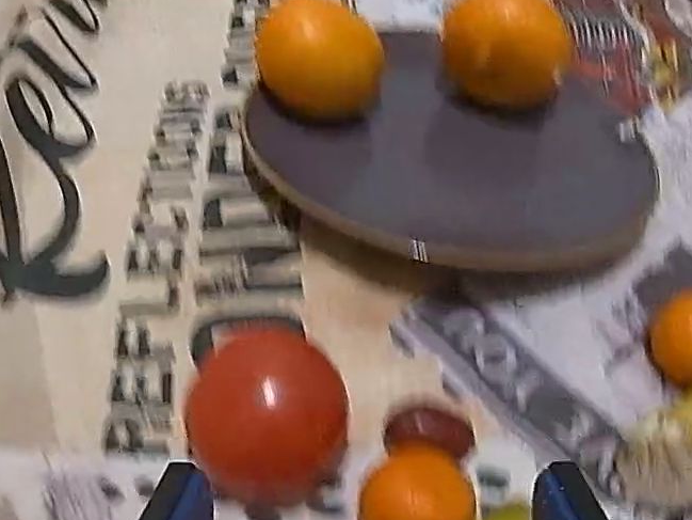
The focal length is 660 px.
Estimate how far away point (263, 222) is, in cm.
26.3
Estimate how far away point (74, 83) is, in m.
0.311
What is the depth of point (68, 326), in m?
0.227
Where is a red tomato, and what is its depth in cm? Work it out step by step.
Position in the image: (266, 413)
Endpoints: (210, 350), (324, 484)
Size in the image = sqrt((324 - 210)^2 + (484 - 350)^2) = 176 px
True size: about 5.1 cm
Depth = focal length * true size / size in the image = 660 * 5.1 / 176 = 19.1 cm
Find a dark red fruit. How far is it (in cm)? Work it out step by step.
Position in the image: (429, 429)
Endpoints: (385, 421), (473, 435)
Size in the image = sqrt((473 - 385)^2 + (435 - 421)^2) = 89 px
True size: about 2.9 cm
Depth = focal length * true size / size in the image = 660 * 2.9 / 89 = 21.5 cm
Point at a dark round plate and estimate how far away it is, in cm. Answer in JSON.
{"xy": [461, 176], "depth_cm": 28.9}
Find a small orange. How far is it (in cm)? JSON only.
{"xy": [415, 502], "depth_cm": 17.5}
